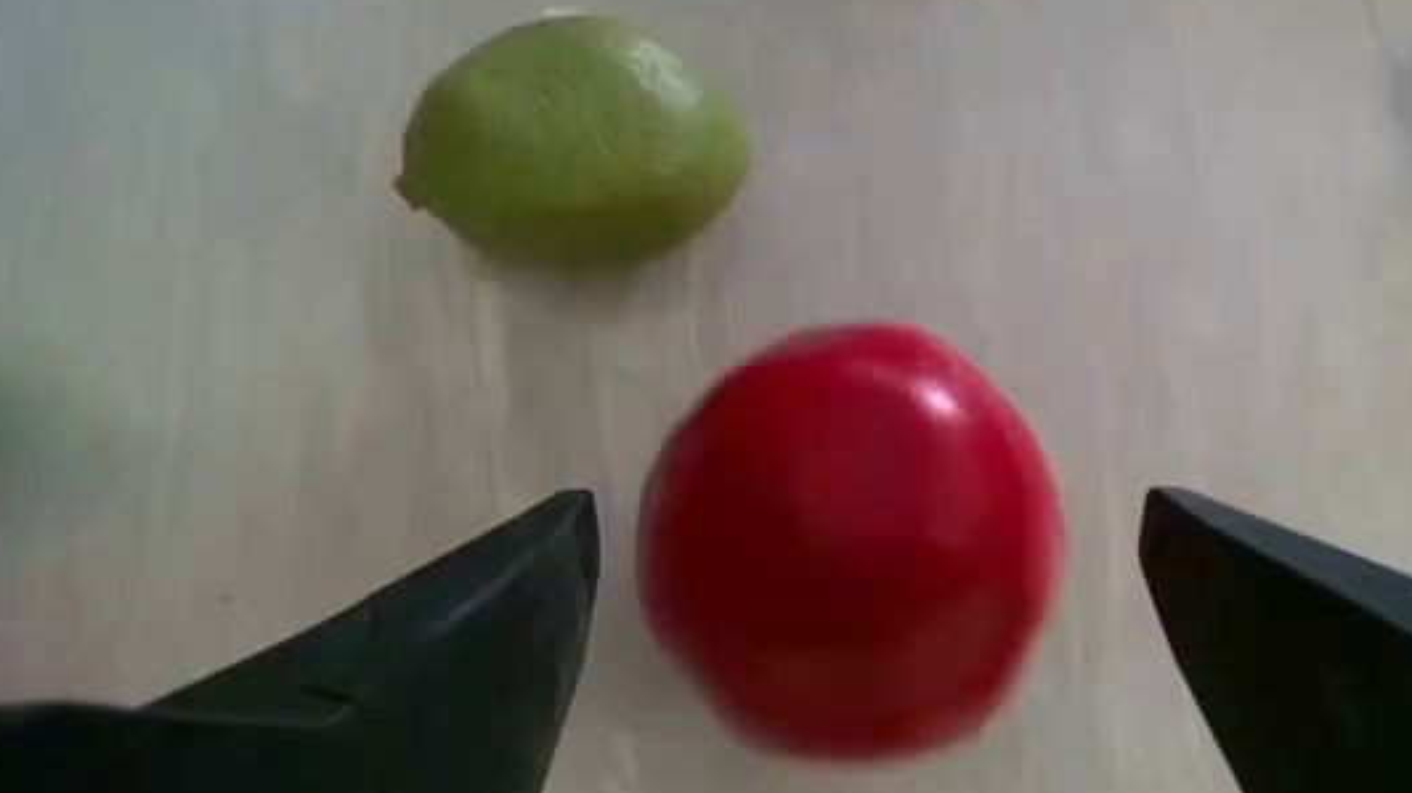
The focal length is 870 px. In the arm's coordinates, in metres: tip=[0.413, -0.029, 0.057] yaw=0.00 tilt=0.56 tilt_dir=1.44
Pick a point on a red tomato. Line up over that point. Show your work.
Red tomato: at (850, 537)
Spot straight below the gripper: (873, 526)
Error right in the picture ≈ -0.003 m
Error up in the picture ≈ -0.001 m
Picture right, in the arm's axes = (cos(yaw), sin(yaw)) = (cos(0.00), sin(0.00)) = (1.000, 0.000)
Picture up, in the arm's axes = (-sin(yaw), cos(yaw)) = (0.000, 1.000)
Move = error right × picture right + error up × picture up = -0.003 × (1.000, 0.000) + (-0.001) × (0.000, 1.000) = (-0.003, -0.001) m
Target = tip + move = (0.413, -0.029) + (-0.003, -0.001) = (0.410, -0.030) m
Distance to move = √((-0.003)² + (-0.001)²) = 0.003 m
Already lined up (within 0.02 m)? 0.003 < 0.02, so yes
